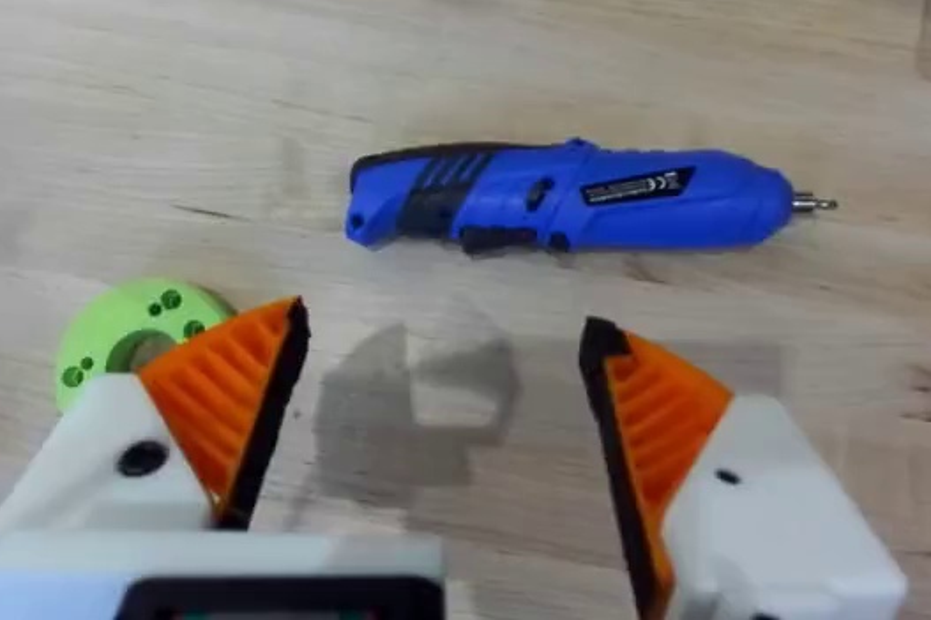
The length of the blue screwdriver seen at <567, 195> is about 20 cm.
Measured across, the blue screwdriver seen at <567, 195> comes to 5 cm.
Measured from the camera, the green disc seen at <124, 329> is 31 cm away.
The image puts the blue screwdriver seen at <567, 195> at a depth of 28 cm.
